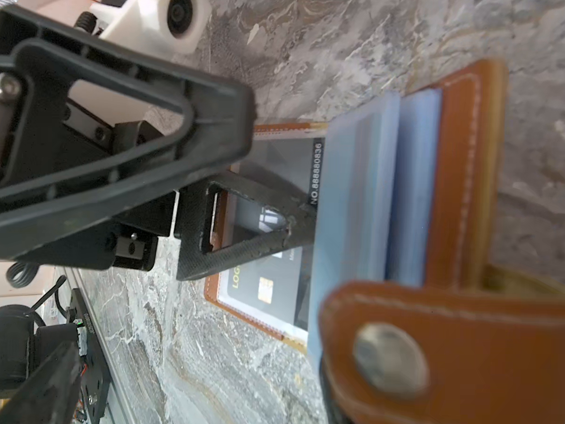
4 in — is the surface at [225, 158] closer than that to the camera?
Yes
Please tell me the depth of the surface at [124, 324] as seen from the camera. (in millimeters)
327 mm
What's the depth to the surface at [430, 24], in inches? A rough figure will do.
5 in
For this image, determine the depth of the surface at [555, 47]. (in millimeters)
113 mm
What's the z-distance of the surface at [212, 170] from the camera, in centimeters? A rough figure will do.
7 cm
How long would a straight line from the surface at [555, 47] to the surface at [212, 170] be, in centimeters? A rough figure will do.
11 cm
